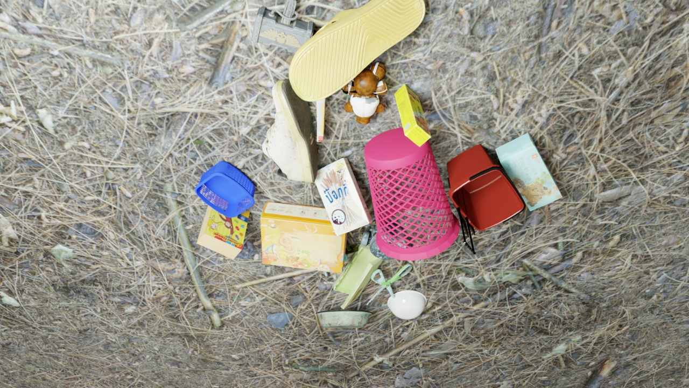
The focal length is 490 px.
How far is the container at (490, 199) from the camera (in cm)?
100.0
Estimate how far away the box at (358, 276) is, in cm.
128.4
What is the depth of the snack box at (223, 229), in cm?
111.1
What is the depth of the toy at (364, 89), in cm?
92.7
